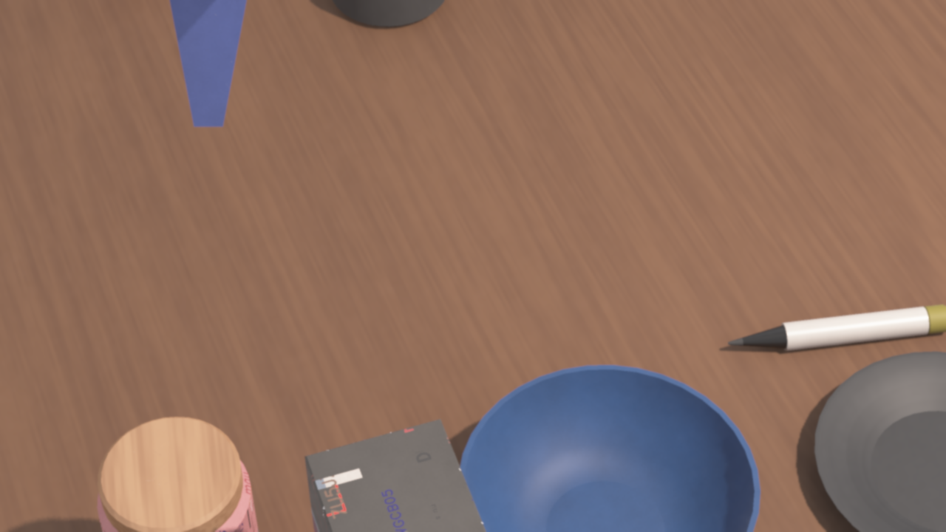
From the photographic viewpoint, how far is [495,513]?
1015mm

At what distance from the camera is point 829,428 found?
3.451 feet

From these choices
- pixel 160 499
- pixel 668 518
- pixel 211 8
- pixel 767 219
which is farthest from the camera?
pixel 767 219

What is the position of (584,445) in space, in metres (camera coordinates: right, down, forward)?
(0.059, 0.096, 1.051)

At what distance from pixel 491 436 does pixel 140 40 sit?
1.368ft

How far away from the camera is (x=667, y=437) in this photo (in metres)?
1.044

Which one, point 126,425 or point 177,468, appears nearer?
point 177,468

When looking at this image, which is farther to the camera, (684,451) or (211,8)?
(684,451)

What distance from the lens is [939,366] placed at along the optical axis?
3.543 feet

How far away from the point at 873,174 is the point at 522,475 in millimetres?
317

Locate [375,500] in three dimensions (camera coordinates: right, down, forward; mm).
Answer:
(-41, 100, 836)

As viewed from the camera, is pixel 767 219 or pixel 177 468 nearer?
pixel 177 468

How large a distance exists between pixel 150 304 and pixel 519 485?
0.823 ft

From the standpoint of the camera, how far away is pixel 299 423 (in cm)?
107.7

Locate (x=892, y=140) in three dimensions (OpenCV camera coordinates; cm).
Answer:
(25.9, -7.8, 121.6)

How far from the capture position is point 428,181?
1197 millimetres

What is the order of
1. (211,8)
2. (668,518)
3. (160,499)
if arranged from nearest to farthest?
1. (211,8)
2. (160,499)
3. (668,518)

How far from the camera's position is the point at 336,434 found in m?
1.072

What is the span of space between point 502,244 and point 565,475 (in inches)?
6.80

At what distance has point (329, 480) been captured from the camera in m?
0.843

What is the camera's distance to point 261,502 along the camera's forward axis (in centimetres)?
104.3

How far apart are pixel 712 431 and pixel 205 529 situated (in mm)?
278

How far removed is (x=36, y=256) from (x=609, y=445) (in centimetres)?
36.1
